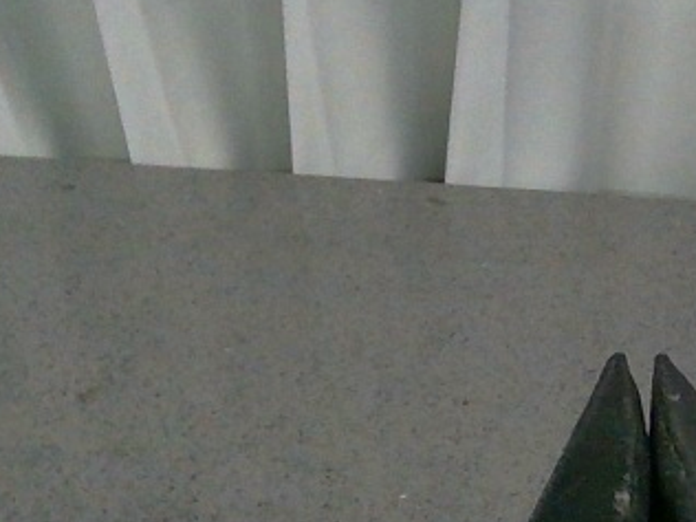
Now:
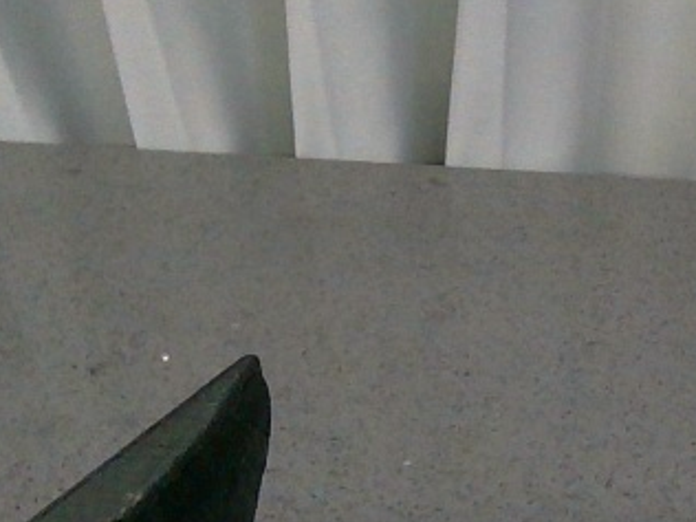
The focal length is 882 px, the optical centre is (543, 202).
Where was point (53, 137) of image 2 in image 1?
[46, 152]
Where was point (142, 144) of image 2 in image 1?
[136, 159]
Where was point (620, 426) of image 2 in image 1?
hidden
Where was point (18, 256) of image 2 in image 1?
[9, 275]
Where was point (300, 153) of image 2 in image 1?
[297, 169]
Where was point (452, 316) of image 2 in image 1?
[451, 341]
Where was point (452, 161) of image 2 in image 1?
[452, 179]
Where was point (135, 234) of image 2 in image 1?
[128, 253]
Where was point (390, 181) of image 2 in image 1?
[389, 199]
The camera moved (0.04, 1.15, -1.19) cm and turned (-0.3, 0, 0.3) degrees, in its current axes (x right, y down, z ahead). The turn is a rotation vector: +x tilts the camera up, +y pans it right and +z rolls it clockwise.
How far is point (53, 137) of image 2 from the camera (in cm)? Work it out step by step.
Same point in image 1: (46, 152)
Lens distortion: small
Corrected for the turn = (46, 152) rotated by (0.3, 0, -0.3) degrees = (46, 150)
Shift in y = 150 - 137 = 13 px
Pixels from centre = 150 - 202 = -52 px
Depth = (focal length · move down - pixels from centre · move ahead) / shift = (882 · 1.15 - (-52) · (-1.19)) / 13 = (1014.3 - 61.88) / 13 = 952.42 / 13 = 73.3 cm
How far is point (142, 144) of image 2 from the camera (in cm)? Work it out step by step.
Same point in image 1: (136, 159)
Lens distortion: small
Corrected for the turn = (136, 159) rotated by (0.3, 0, -0.3) degrees = (136, 157)
Shift in y = 157 - 144 = 13 px
Pixels from centre = 157 - 202 = -45 px
Depth = (focal length · move down - pixels from centre · move ahead) / shift = (882 · 1.15 - (-45) · (-1.19)) / 13 = (1014.3 - 53.55) / 13 = 960.75 / 13 = 73.9 cm
